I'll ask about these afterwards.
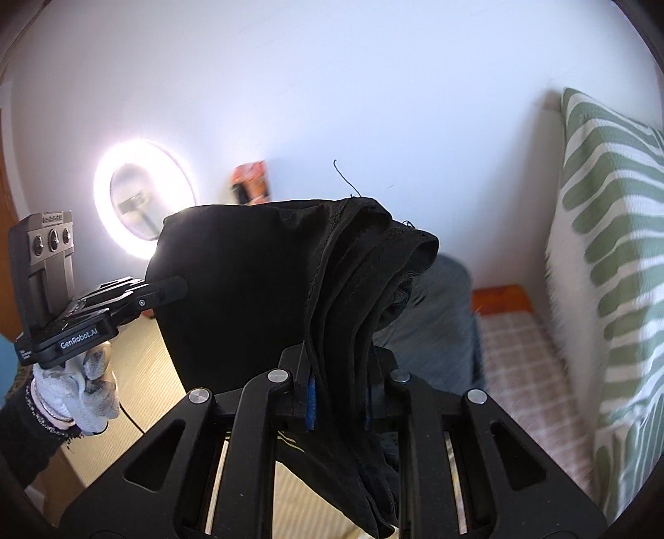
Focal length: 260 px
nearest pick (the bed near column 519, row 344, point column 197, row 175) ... bed near column 519, row 344
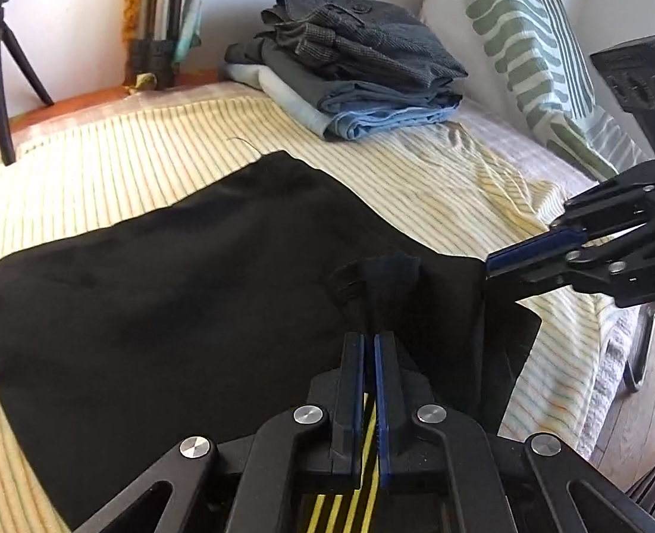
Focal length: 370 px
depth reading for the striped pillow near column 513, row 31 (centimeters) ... 48.8
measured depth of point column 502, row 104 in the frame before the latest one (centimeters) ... 28.4
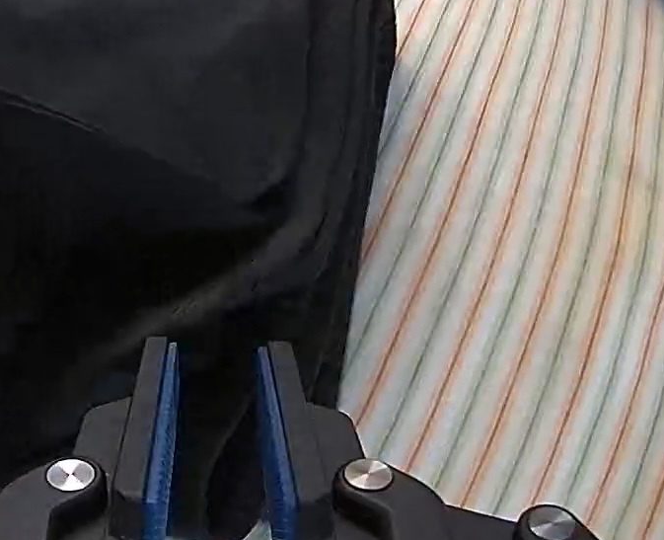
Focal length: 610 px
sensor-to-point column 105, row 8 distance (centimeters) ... 19.7
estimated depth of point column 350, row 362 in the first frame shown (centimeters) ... 9.1
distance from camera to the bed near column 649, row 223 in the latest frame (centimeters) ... 18.4
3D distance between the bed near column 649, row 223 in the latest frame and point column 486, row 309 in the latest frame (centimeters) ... 6.7
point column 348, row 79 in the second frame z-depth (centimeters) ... 32.2
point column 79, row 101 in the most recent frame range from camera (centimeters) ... 18.7
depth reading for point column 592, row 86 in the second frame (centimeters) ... 73.2
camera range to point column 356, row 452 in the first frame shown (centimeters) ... 8.7
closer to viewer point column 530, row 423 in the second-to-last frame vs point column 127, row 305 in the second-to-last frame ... point column 127, row 305 in the second-to-last frame
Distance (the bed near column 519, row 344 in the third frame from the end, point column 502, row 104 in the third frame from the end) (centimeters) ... 40.3
